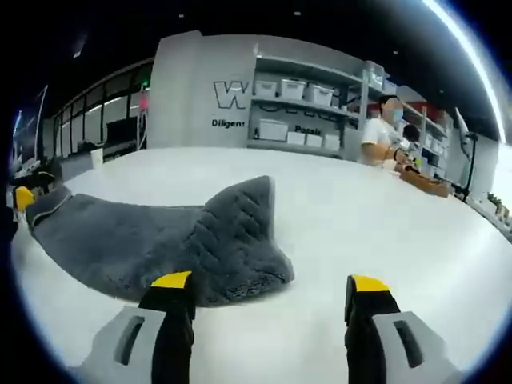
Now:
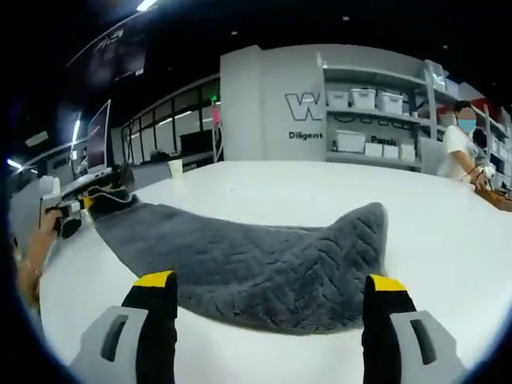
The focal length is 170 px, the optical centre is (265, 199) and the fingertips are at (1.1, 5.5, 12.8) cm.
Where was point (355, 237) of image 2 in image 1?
[236, 208]
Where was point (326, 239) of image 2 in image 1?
[204, 210]
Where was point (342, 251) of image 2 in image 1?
[221, 222]
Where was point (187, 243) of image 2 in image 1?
[97, 228]
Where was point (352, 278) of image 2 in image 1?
[235, 249]
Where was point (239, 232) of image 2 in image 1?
[141, 213]
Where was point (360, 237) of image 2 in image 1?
[242, 208]
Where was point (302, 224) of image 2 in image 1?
[200, 203]
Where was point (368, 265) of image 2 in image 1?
[254, 237]
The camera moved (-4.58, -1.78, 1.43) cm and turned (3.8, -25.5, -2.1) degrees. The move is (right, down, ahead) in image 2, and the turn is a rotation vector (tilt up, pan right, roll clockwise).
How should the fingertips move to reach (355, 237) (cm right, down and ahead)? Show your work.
Same point in image 1: (236, 208)
Lens distortion: too large to triangulate
Estimated depth ≈ 15.3 cm
Right of the camera ≈ 9.2 cm
Down from the camera ≈ 3.9 cm
From the fingertips = (right, down, depth) - fingertips = (9.2, 3.9, 15.3) - (1.1, 5.5, 12.8) = (8.1, -1.6, 2.5) cm
Would the fingertips close on that exact spot? no
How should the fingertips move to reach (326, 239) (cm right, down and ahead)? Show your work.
Same point in image 1: (204, 210)
Lens distortion: too large to triangulate
Estimated depth ≈ 15.5 cm
Right of the camera ≈ 5.9 cm
Down from the camera ≈ 3.9 cm
From the fingertips = (right, down, depth) - fingertips = (5.9, 3.9, 15.5) - (1.1, 5.5, 12.8) = (4.8, -1.6, 2.7) cm
Would the fingertips close on that exact spot? no
